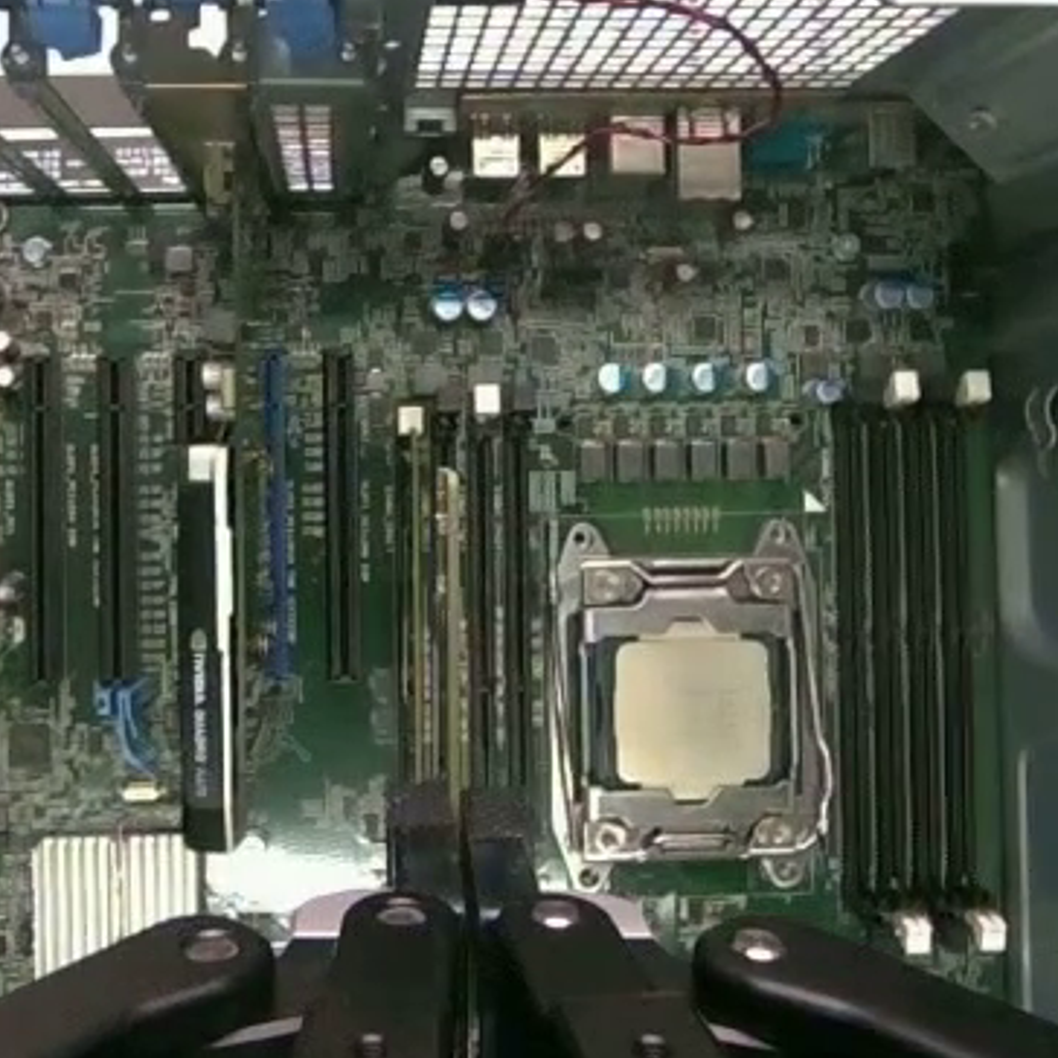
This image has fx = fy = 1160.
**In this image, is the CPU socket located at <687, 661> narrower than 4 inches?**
yes

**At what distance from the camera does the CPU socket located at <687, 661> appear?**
12.4 inches

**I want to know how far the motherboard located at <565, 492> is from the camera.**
12.7 inches

